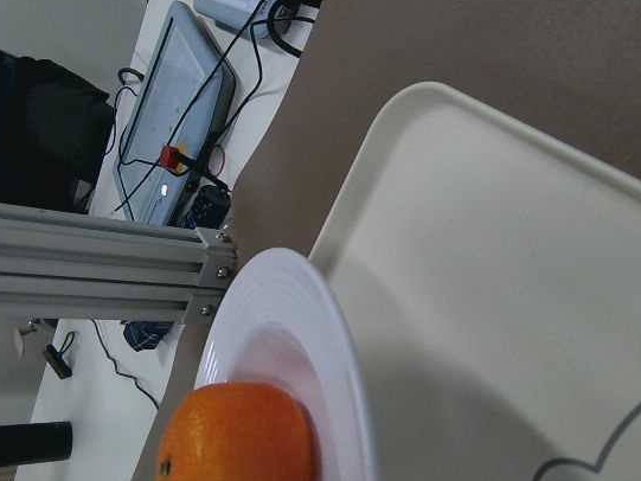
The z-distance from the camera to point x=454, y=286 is 9.5 in.
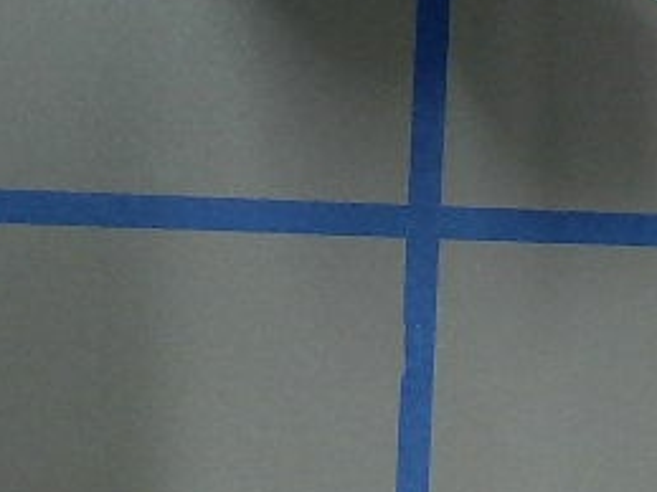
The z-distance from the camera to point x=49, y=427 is 13.8 in.
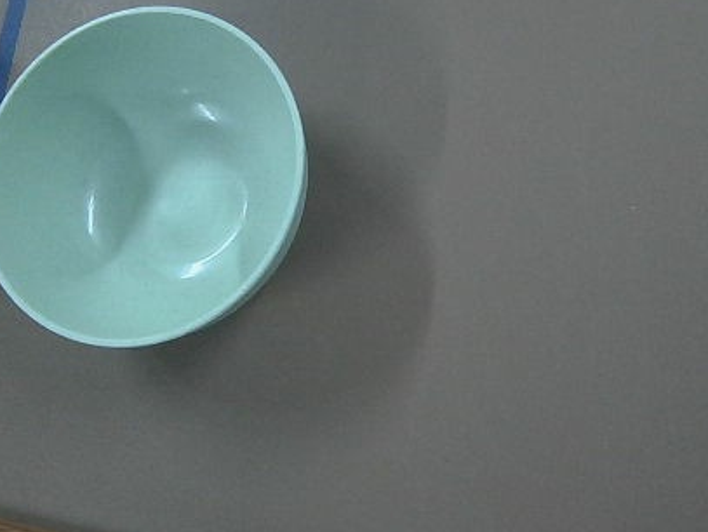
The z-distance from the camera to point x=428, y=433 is 12.8 in.
